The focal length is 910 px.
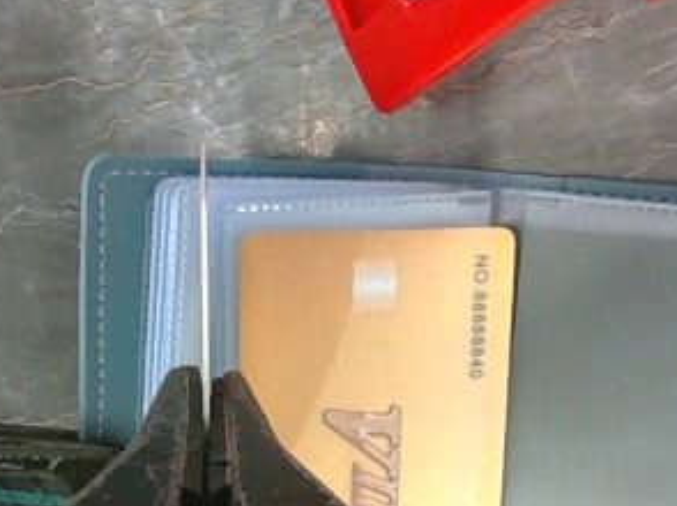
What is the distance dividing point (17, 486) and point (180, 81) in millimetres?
101

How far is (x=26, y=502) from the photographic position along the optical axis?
154 mm

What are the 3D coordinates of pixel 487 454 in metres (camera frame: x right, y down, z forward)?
(0.028, 0.039, 0.178)

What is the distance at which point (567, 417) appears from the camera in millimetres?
182

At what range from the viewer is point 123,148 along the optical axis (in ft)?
0.703

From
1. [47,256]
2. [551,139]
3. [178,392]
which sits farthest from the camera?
[47,256]

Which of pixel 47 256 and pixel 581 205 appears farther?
pixel 47 256

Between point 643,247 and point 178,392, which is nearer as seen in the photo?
point 178,392

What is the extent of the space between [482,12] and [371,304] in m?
0.057

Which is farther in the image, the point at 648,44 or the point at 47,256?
the point at 47,256

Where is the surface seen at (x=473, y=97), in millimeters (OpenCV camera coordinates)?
(27, -32, 194)

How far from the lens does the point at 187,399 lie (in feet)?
0.421

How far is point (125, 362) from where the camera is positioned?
0.546 feet

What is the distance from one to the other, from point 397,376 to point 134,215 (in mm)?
57

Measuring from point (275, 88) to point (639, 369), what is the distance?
96mm

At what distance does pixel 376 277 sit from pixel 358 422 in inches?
1.08

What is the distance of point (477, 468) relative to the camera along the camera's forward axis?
0.177 m

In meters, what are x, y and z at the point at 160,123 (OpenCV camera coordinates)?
(-0.042, -0.031, 0.211)

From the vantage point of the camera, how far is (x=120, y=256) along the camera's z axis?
16.4 centimetres

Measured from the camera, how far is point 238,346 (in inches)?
6.61

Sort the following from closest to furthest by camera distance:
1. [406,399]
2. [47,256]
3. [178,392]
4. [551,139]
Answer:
1. [178,392]
2. [406,399]
3. [551,139]
4. [47,256]

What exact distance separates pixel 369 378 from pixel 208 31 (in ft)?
0.295

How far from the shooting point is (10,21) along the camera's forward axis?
0.217 meters
